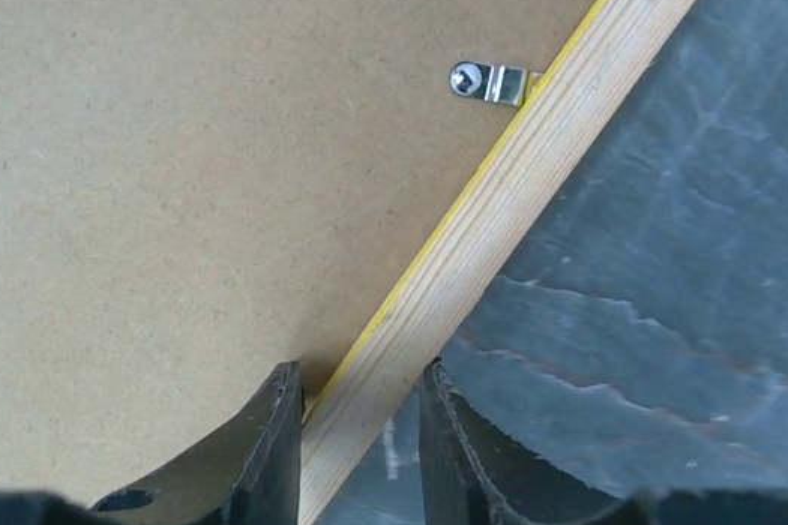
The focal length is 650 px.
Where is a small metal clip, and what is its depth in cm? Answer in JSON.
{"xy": [491, 83], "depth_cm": 14.1}
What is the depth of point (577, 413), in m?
0.166
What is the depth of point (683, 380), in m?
0.164
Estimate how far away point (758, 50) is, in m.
0.145
